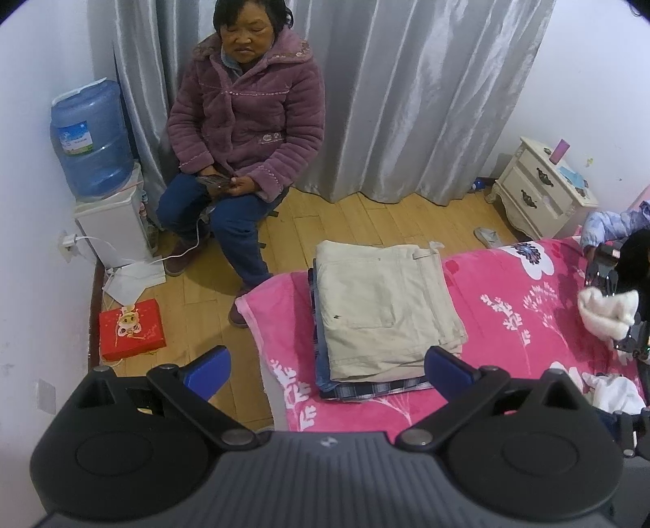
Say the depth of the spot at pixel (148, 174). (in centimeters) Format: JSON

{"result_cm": 97.4}

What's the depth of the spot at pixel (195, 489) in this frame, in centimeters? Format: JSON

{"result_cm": 4.3}

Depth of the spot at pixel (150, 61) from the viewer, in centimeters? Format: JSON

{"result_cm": 70.1}

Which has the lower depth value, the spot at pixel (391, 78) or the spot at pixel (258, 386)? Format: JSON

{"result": "spot at pixel (258, 386)"}

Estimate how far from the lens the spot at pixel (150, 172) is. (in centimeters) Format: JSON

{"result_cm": 97.1}

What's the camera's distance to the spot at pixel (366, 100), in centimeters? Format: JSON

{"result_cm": 107.6}

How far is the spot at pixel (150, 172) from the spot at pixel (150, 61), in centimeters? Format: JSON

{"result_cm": 43.2}

